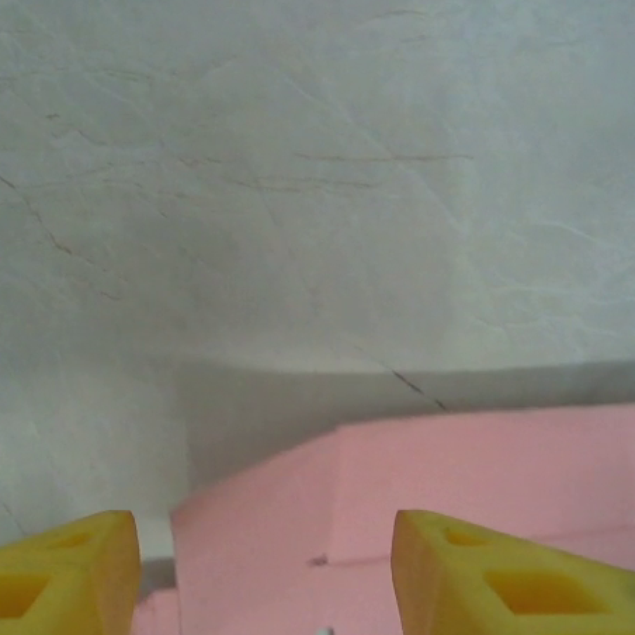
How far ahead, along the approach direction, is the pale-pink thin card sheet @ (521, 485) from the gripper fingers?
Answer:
4.9 centimeters
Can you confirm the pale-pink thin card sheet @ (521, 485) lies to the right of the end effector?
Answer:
Yes
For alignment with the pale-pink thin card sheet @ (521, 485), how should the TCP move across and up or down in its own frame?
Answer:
Right: 7.1 centimeters / down: 3.2 centimeters
